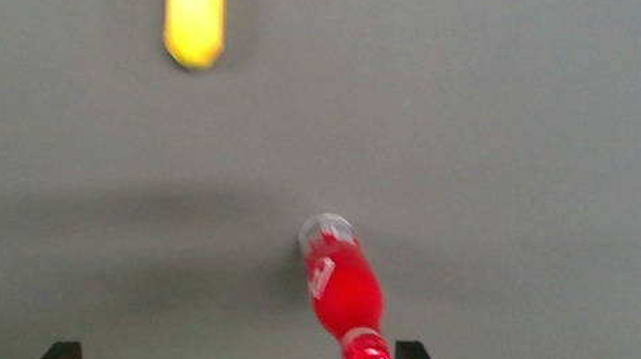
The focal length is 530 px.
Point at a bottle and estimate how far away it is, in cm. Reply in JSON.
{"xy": [343, 285], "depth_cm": 35.5}
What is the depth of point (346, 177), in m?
0.47
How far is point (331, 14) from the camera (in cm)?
43.3
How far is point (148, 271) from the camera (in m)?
0.48
